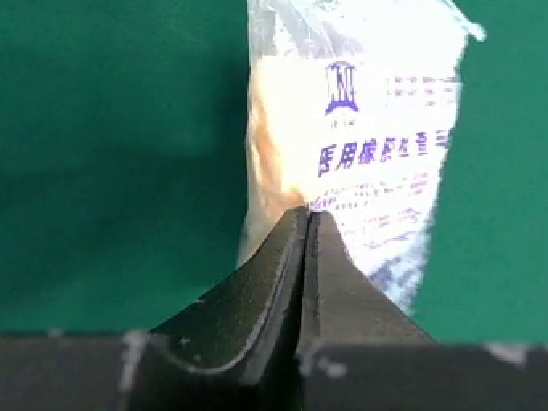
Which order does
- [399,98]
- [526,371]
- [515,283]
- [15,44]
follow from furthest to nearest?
[515,283] > [399,98] > [15,44] > [526,371]

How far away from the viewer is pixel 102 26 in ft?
0.48

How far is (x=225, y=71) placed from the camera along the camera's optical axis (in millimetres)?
169

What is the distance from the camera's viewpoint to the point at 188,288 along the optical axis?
7.25 inches

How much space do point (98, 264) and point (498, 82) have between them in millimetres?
160

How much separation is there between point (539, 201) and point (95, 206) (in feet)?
0.65

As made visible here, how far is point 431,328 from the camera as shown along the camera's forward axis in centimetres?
25.7

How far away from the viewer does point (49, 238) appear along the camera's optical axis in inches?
6.19

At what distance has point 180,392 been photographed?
0.143ft

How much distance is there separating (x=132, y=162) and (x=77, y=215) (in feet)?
0.06

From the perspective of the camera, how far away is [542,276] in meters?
0.30

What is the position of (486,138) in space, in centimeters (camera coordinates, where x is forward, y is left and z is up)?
(24.1, -8.3, 2.6)

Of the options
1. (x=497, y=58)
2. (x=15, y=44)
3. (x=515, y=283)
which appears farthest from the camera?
(x=515, y=283)

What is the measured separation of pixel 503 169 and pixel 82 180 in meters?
0.17

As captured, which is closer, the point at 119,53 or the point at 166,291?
the point at 119,53

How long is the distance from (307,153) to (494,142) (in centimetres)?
13.0

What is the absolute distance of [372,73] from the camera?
15.1 cm

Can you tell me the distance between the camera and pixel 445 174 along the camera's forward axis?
0.765ft

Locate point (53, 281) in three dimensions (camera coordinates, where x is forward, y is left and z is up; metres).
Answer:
(0.162, 0.053, -0.018)

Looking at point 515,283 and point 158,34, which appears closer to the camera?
point 158,34

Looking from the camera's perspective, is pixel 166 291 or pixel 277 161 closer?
pixel 277 161

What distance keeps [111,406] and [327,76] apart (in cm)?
11.7

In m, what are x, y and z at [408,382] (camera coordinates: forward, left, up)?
(0.032, -0.007, -0.009)
